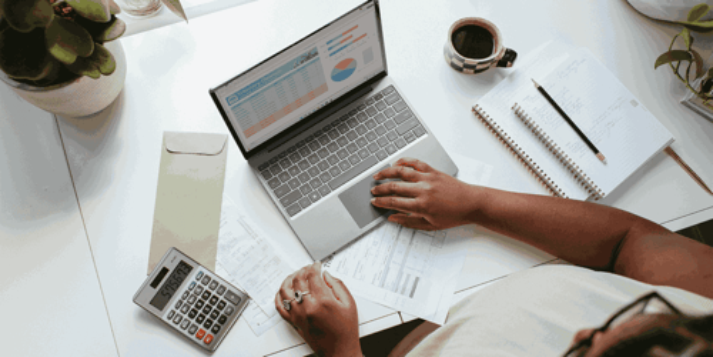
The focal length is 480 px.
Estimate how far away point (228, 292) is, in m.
0.771
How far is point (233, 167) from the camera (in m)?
0.824
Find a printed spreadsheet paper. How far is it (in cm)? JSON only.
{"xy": [251, 266], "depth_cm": 79.4}
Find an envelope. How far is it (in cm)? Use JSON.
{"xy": [188, 196], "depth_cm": 80.3}
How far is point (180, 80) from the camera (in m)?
0.845
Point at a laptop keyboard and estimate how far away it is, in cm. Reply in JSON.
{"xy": [341, 150], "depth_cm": 82.6}
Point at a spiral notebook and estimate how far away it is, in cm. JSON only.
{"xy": [585, 110], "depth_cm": 85.7}
